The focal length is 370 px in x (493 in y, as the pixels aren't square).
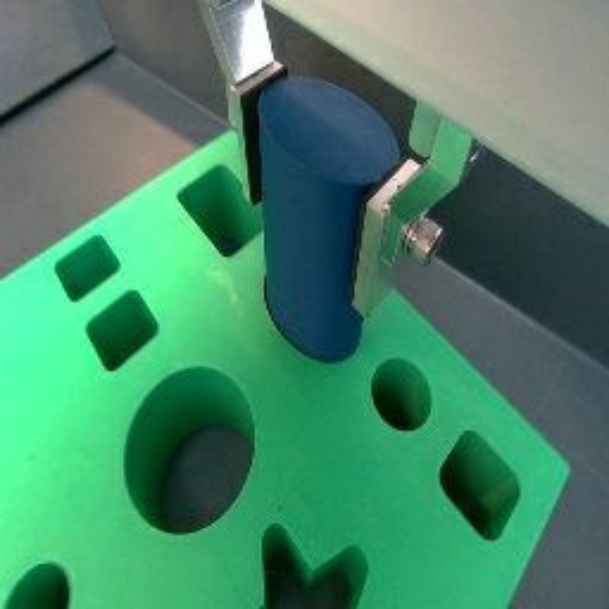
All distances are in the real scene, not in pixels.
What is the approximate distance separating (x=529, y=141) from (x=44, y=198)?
1.069 feet

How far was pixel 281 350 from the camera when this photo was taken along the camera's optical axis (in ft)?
0.58

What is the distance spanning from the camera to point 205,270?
19.6cm

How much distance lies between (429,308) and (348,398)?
0.11 metres

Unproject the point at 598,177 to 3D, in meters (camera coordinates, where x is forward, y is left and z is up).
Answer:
(0.062, -0.050, 0.016)

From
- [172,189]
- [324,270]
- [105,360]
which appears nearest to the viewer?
[324,270]

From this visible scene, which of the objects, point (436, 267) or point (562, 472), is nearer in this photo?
point (562, 472)

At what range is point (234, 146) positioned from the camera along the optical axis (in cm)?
24.1

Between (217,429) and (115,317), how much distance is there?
71 mm

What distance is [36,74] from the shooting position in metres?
0.34

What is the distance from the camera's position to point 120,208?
214mm

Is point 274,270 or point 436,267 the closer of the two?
point 274,270

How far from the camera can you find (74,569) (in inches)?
5.24

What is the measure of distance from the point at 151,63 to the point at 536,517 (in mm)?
398

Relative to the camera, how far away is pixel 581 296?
225 millimetres

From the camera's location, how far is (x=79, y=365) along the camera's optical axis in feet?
0.56

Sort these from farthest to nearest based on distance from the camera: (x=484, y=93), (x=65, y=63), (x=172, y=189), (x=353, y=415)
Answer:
(x=65, y=63)
(x=172, y=189)
(x=353, y=415)
(x=484, y=93)

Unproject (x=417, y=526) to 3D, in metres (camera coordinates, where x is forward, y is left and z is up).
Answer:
(0.143, -0.046, -0.065)

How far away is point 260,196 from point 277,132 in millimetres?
36

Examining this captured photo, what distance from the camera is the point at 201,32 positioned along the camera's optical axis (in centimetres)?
30.7

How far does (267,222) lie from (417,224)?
60 millimetres

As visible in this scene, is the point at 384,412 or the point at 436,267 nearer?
the point at 384,412

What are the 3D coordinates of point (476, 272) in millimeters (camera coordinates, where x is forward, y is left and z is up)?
(256, -124, 17)
